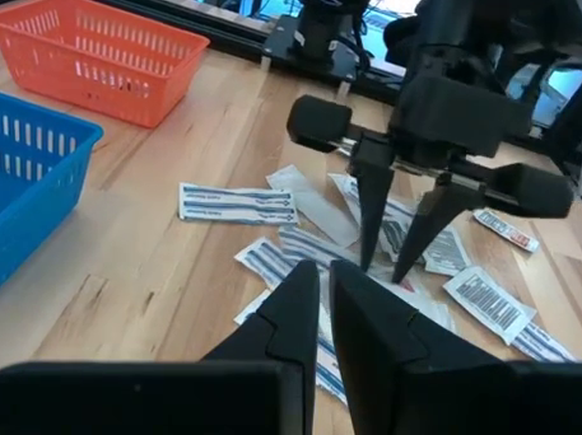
### Should a person facing the camera turn left to look at the orange tray at (x=94, y=57)?
no

### After flipping this image so top swaps with bottom, is the orange tray at (x=94, y=57) on the left or right?
left

